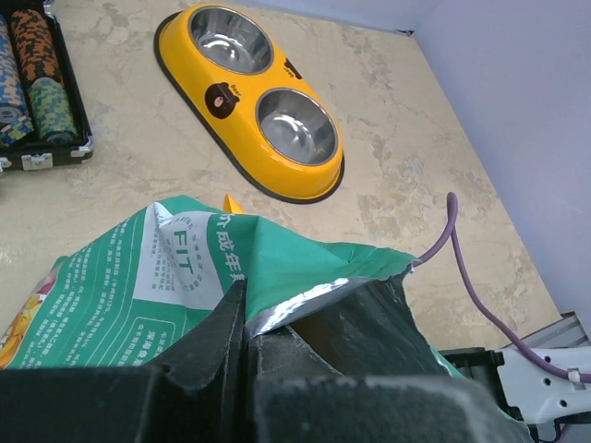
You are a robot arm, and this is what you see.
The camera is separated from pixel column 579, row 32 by 73.4 centimeters.
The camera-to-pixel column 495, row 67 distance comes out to 86.0 centimeters.
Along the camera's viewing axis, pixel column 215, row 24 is 61.8 centimeters out.
